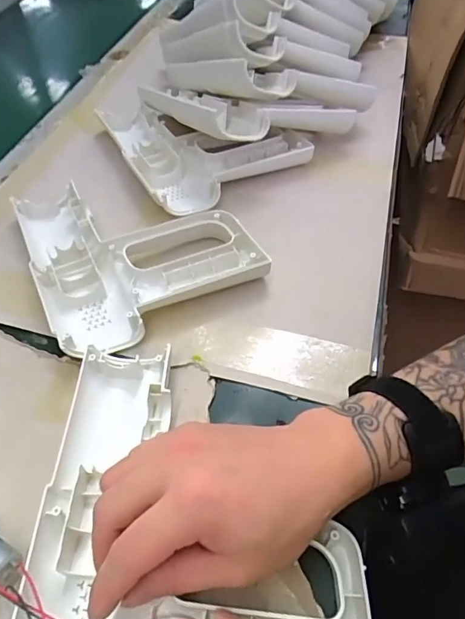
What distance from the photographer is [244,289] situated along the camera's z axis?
15.74 inches

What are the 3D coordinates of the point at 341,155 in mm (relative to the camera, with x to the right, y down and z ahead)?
(129, -182, 536)

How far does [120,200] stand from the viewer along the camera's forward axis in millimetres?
506

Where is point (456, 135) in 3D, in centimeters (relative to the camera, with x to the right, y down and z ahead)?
(27.9, -21.7, 56.5)

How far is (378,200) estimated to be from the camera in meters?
0.48

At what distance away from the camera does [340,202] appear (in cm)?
48.4

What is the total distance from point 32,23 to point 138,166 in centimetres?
145.6

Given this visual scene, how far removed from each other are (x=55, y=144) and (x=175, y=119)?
0.570ft

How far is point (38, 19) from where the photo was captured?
149.0 centimetres

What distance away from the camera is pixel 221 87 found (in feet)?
1.67

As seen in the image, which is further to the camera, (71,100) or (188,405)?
(71,100)

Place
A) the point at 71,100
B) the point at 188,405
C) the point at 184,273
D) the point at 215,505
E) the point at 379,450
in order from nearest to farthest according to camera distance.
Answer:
1. the point at 215,505
2. the point at 379,450
3. the point at 188,405
4. the point at 184,273
5. the point at 71,100

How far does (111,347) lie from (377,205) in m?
0.30

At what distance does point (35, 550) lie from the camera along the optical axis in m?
0.27

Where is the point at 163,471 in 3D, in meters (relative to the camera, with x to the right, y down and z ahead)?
(-0.033, 0.078, 0.224)

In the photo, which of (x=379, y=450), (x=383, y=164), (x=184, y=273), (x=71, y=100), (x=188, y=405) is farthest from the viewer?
(x=71, y=100)

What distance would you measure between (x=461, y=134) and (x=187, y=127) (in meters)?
0.34

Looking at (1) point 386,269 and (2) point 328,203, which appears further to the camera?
(2) point 328,203

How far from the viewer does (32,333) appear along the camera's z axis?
384 millimetres

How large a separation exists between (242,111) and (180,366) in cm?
30.7

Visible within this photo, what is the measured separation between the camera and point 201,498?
0.678 feet

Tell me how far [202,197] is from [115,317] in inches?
6.49
